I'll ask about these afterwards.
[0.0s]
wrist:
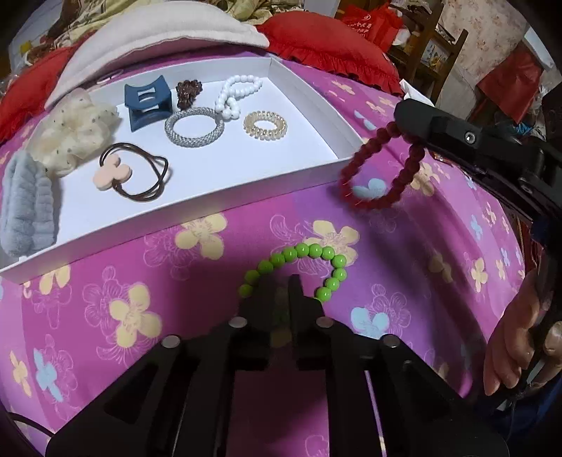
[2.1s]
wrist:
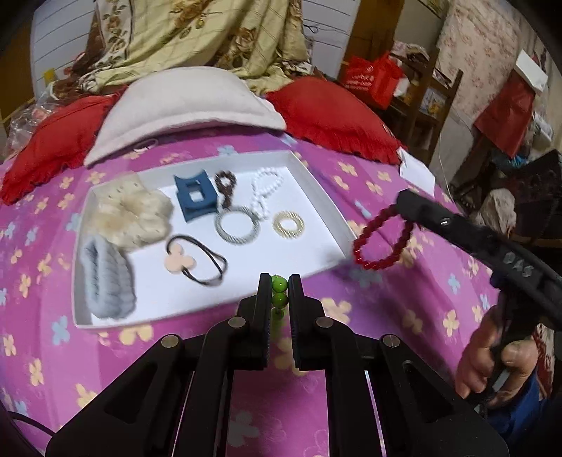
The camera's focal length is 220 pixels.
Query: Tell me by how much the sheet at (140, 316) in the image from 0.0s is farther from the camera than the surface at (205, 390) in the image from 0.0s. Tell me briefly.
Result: The gap is 5.7 centimeters.
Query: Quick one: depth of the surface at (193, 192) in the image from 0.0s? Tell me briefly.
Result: 14.6 centimeters.
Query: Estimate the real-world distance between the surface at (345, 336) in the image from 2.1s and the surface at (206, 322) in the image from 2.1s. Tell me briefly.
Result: Looks like 16.7 centimeters.
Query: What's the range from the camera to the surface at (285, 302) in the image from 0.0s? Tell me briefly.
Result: 12.6 centimeters from the camera.
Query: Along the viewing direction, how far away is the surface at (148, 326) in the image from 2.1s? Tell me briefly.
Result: Roughly 17.8 centimeters.
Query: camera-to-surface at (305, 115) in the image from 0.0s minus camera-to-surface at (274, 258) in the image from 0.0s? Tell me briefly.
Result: 8.1 centimeters behind.
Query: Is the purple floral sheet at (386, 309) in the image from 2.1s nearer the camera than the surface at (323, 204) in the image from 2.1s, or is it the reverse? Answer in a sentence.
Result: The purple floral sheet at (386, 309) in the image from 2.1s is closest.
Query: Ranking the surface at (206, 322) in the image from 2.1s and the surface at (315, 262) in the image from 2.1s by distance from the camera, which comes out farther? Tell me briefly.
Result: Looks like the surface at (315, 262) in the image from 2.1s.
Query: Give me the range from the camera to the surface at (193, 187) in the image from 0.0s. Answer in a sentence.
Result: The camera is 14.8 centimeters from the surface at (193, 187) in the image from 0.0s.
